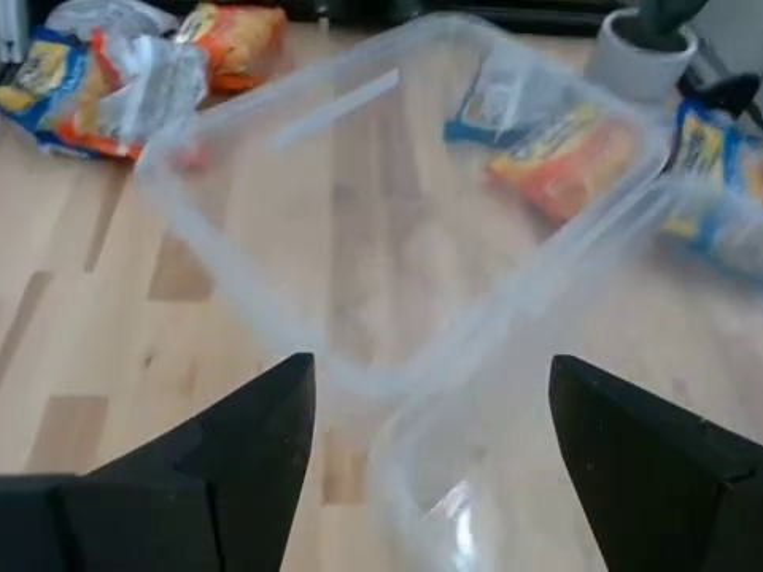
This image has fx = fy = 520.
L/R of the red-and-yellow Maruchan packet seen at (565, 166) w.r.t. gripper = right
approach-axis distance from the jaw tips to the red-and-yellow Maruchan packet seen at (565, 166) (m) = 0.349
